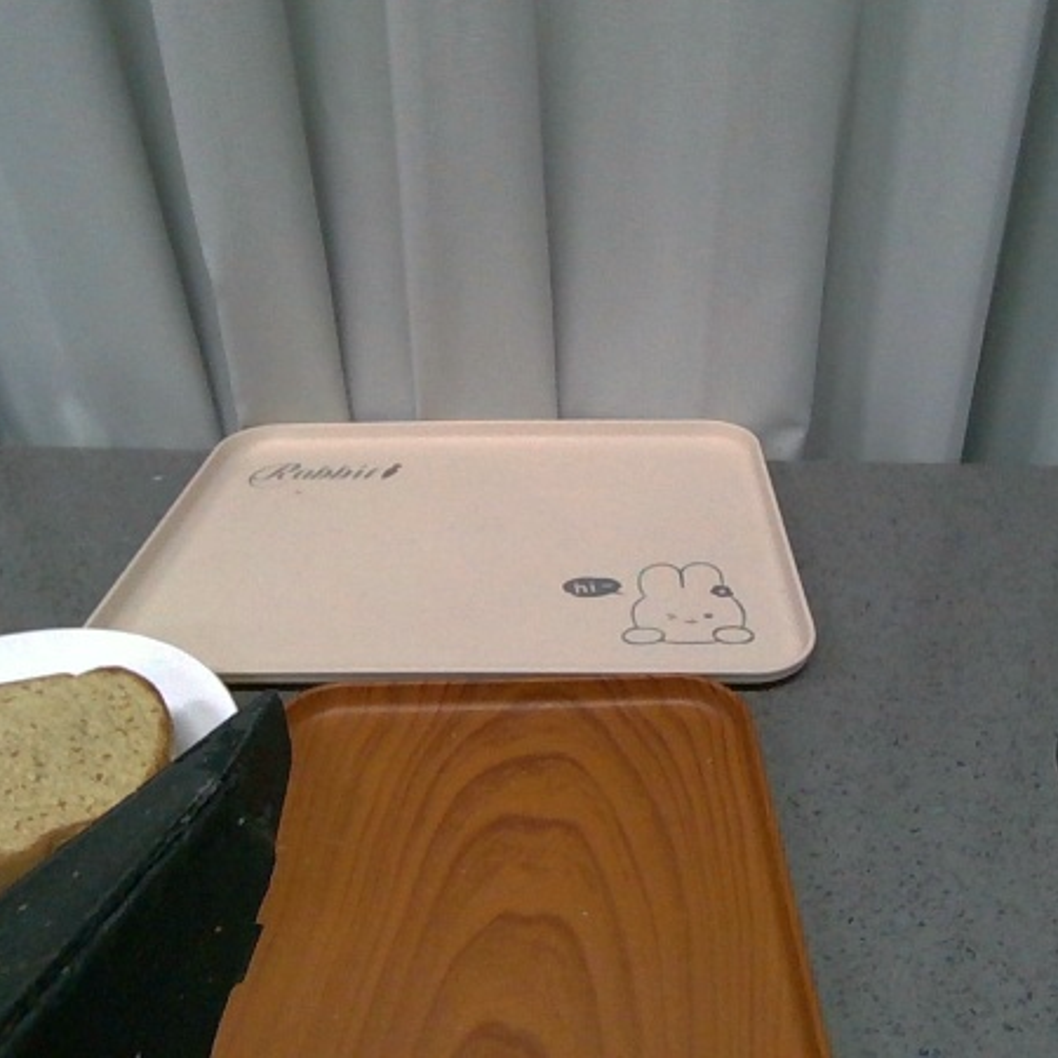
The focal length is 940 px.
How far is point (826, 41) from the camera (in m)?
0.531
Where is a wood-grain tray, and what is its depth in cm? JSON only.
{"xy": [506, 868], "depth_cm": 36.7}
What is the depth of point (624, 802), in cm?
39.4
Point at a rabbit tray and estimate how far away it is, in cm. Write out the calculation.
Location: (464, 544)
Endpoints: (139, 552), (791, 552)
Apparent size = 791 - 139 = 652 px
True size ≈ 38.0 cm
Depth = focal length * true size / apparent size = 940 * 38.0 / 652 = 54.8 cm
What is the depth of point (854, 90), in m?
0.556
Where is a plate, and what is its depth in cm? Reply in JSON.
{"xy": [38, 654], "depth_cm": 43.9}
